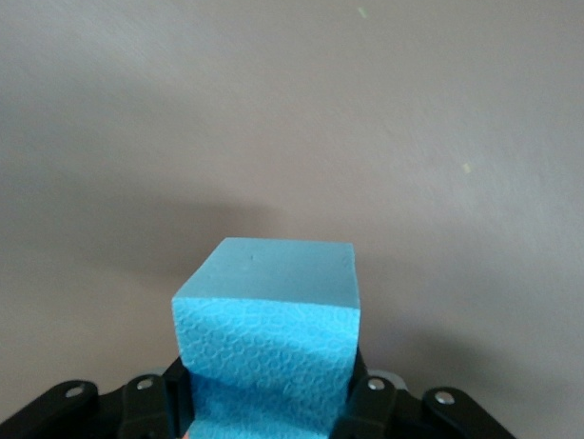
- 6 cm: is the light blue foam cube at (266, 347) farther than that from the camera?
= yes
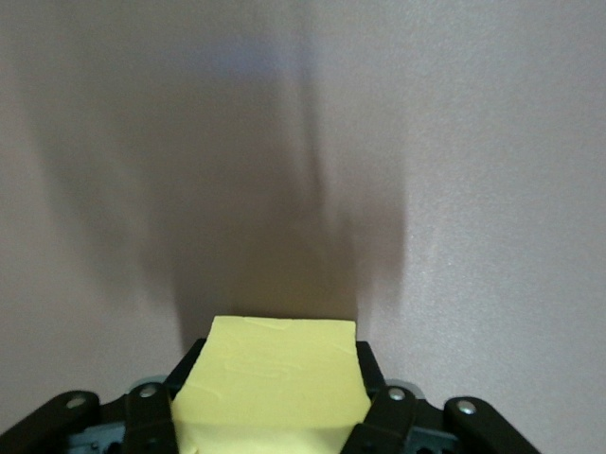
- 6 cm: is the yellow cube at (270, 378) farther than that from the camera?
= yes
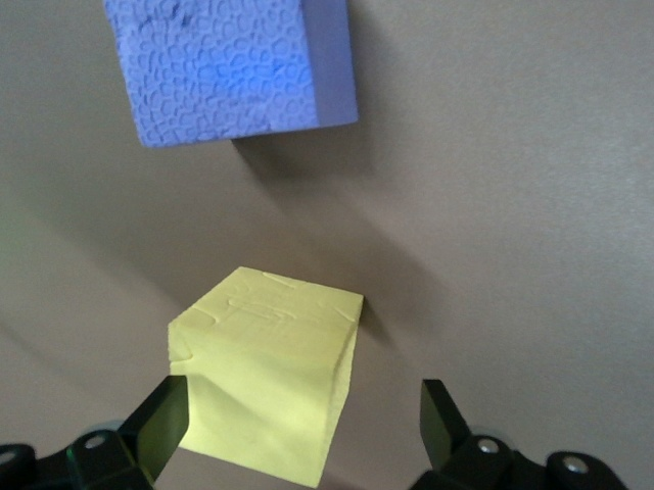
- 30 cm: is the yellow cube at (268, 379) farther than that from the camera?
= no
